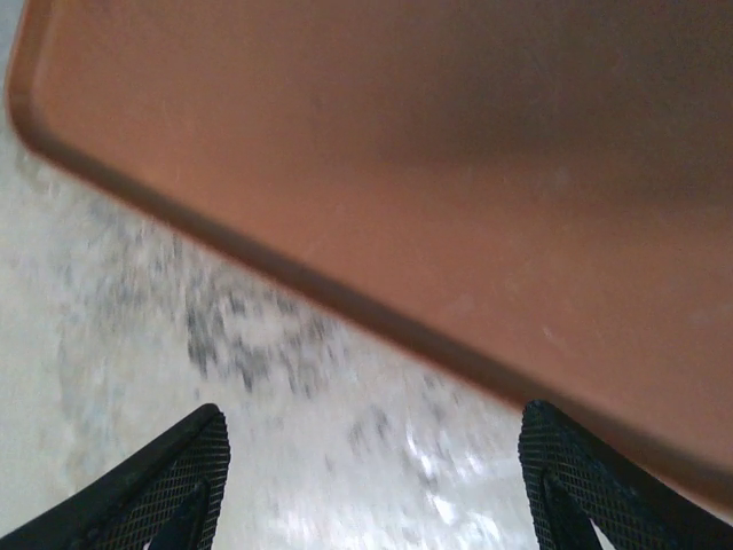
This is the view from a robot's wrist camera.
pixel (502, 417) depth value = 17 cm
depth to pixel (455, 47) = 17 cm
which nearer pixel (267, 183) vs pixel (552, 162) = pixel (552, 162)
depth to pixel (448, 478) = 18 cm
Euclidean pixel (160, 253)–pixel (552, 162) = 18 cm
